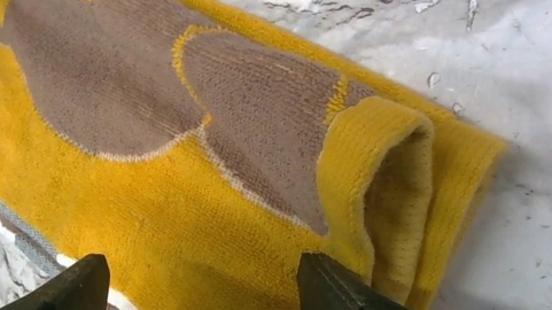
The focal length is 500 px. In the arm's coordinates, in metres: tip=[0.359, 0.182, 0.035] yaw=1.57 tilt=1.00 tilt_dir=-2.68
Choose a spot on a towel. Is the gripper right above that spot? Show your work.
Towel: pixel (155, 136)
Spot straight below the gripper: (228, 258)
Offset right in the image: about -0.030 m
Offset up in the image: about 0.041 m
Image right, in the arm's axes = (cos(yaw), sin(yaw)) = (cos(1.57), sin(1.57)) = (0.001, 1.000)
Image up, in the arm's axes = (-sin(yaw), cos(yaw)) = (-1.000, 0.001)
Move = offset right * image right + offset up * image up = -0.030 * (0.001, 1.000) + 0.041 * (-1.000, 0.001) = (-0.041, -0.030) m
New position = tip + move = (0.359, 0.182) + (-0.041, -0.030) = (0.318, 0.152) m
Distance to move = sqrt((-0.041)^2 + (-0.030)^2) = 0.051 m
Lined up (within 0.02 m)? 0.051 >= 0.02, so no
